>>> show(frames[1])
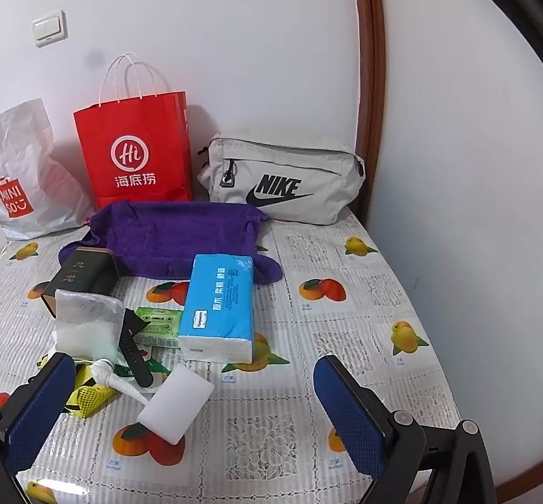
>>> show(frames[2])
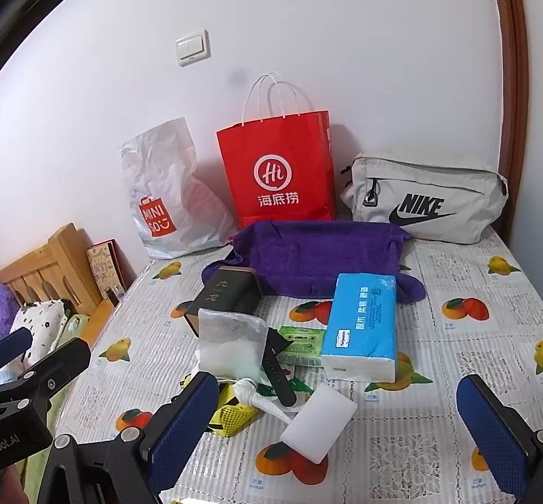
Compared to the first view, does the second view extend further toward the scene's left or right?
left
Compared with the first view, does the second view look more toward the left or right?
left
